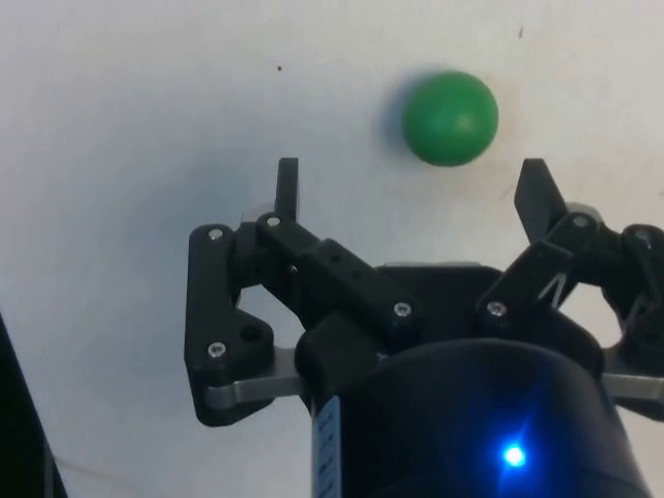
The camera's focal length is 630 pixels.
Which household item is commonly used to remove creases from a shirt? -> A clothes iron
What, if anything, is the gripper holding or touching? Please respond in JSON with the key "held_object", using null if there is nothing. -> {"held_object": null}
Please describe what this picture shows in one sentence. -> The picture shows a black robotic gripper with open fingers above a pale surface on which a round green object rests.
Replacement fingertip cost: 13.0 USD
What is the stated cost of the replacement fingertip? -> The replacement fingertip costs 13.0 USD.
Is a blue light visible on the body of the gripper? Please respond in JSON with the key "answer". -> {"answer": "yes"}
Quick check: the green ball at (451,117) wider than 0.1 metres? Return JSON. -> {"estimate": false}
